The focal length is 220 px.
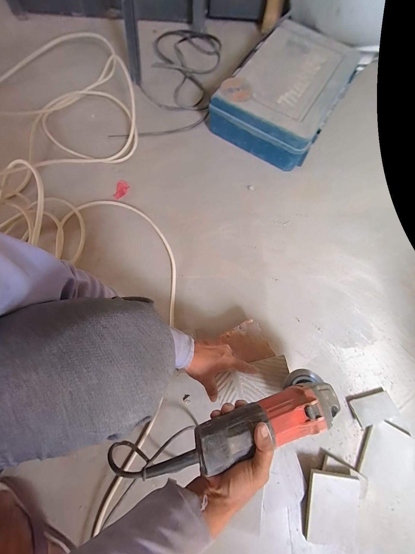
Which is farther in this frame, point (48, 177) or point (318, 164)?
point (318, 164)

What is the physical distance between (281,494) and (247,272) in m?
0.465

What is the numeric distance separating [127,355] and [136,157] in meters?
0.659

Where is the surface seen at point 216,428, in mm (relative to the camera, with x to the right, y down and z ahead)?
(13, 206, 303)

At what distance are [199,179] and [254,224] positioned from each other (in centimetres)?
20.7

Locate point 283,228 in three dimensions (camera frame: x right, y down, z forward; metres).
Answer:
(0.215, -0.137, 0.628)

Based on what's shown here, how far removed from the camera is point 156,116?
71.2cm

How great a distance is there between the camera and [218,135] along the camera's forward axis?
2.302 feet

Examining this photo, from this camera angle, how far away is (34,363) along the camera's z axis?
156mm

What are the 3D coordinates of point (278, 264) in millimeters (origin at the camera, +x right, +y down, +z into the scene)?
(189, -34, 594)

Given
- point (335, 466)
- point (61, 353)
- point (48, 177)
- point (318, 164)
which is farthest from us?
point (318, 164)

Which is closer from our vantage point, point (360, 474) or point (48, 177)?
point (360, 474)

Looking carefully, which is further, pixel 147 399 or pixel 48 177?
pixel 48 177

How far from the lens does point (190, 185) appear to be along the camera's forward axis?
0.641 meters

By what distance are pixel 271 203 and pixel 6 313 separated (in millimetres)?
627

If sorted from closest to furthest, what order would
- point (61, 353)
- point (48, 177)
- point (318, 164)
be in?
point (61, 353)
point (48, 177)
point (318, 164)

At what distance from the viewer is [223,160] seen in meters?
0.666

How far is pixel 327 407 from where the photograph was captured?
0.338 metres

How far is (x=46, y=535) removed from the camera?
1.330 feet

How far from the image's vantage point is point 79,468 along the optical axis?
45.0 cm

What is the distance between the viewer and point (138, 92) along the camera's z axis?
725 mm

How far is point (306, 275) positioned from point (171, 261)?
1.169 feet

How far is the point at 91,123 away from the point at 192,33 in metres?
0.561
